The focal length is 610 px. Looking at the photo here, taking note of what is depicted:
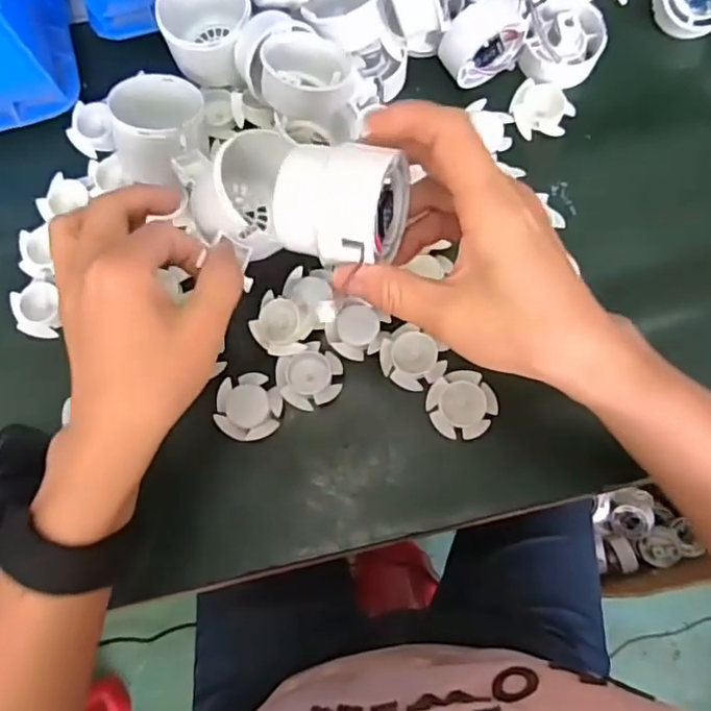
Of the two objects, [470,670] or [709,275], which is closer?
[470,670]

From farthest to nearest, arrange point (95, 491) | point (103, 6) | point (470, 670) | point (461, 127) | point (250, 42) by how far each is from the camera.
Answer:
point (103, 6), point (250, 42), point (470, 670), point (95, 491), point (461, 127)

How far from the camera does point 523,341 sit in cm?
25.4

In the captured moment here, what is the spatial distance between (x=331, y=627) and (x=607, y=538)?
1.665 feet

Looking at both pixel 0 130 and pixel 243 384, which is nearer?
pixel 243 384

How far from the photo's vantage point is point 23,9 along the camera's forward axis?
1.316 ft

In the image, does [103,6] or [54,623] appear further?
[103,6]

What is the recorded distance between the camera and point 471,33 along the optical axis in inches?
15.12

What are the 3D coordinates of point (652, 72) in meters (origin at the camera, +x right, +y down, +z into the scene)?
(0.208, -0.199, 0.430)

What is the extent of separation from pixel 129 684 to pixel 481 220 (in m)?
1.075

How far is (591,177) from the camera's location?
40.9 cm

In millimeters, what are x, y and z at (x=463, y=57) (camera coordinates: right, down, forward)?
(69, -190, 391)

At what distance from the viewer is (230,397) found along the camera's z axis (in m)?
0.375

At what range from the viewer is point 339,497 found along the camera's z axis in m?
0.373

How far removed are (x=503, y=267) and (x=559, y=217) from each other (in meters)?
0.171

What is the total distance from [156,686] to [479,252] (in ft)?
3.538

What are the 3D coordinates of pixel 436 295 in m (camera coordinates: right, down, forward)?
(0.034, -0.025, 0.259)

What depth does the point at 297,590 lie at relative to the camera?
0.567m

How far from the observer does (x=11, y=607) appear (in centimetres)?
26.2

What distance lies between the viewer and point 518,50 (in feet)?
1.358

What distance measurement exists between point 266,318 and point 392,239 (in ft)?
0.409

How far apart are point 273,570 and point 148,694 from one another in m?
0.855

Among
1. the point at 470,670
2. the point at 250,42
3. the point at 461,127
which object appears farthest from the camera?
the point at 250,42
